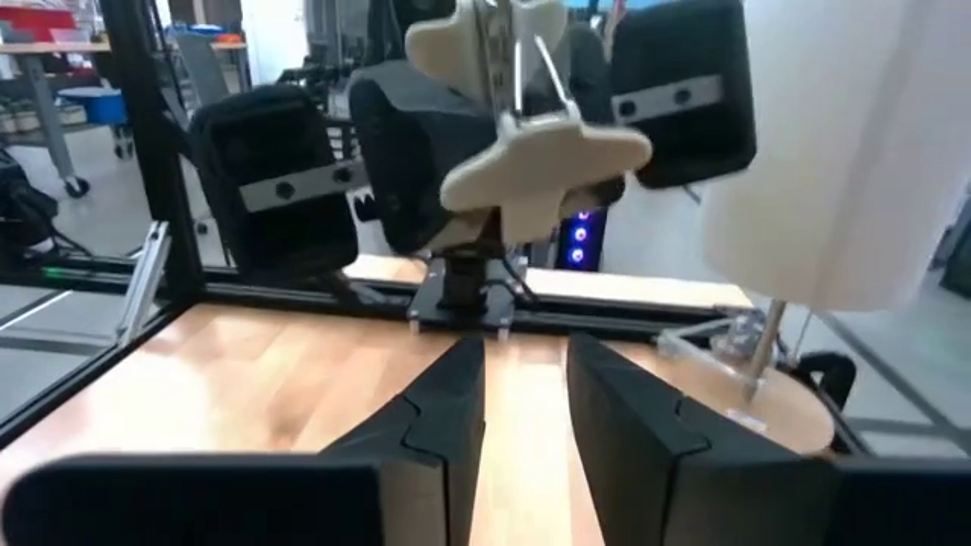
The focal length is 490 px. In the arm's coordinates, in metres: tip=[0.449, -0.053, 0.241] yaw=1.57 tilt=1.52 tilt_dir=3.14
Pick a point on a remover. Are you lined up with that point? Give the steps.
Remover: pixel (531, 144)
Where the gripper would land if lowered straight down: below the image
Error right in the image: about 0.000 m
Error up in the image: about 0.027 m
Image right, in the arm's axes = (cos(yaw), sin(yaw)) = (cos(1.57), sin(1.57)) = (0.001, 1.000)
Image up, in the arm's axes = (-sin(yaw), cos(yaw)) = (-1.000, 0.001)
Move = error right * image right + error up * image up = 0.000 * (0.001, 1.000) + 0.027 * (-1.000, 0.001) = (-0.027, 0.000) m
New position = tip + move = (0.449, -0.053) + (-0.027, 0.000) = (0.422, -0.053) m
Length of the move = sqrt((-0.027)^2 + 0.000^2) = 0.027 m
Lined up (within 0.02 m)? 0.027 >= 0.02, so no
